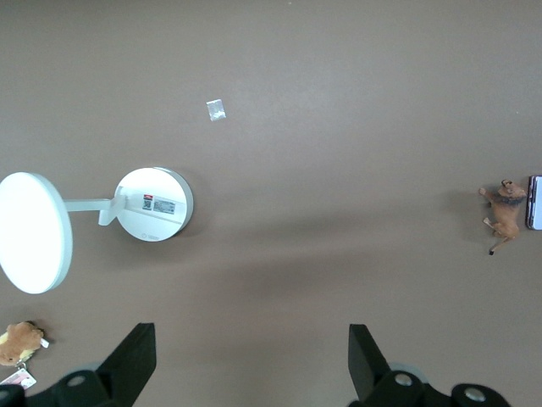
**Ranking pixel (491, 69) and pixel (41, 232) by distance from the camera, which comes out farther?
Options: pixel (41, 232) | pixel (491, 69)**
pixel (491, 69)

**Distance of pixel (234, 170) relative to pixel (444, 287)?
Options: 399 millimeters | 235 millimeters**
399 millimeters

**Pixel (177, 386) — depth?
Options: 597 millimeters | 307 millimeters | 1161 millimeters | 2259 millimeters**
597 millimeters

